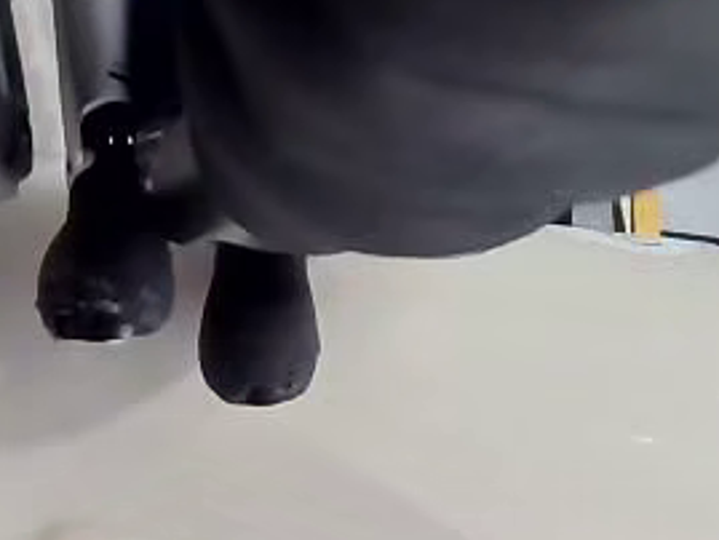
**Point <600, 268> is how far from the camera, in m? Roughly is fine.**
0.15 meters

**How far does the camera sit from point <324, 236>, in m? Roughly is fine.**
0.08 meters

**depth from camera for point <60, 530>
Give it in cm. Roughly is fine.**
12 centimeters

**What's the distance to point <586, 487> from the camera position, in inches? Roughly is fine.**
5 inches

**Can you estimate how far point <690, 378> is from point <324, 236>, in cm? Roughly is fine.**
9 centimeters

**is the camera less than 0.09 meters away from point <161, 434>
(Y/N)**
N

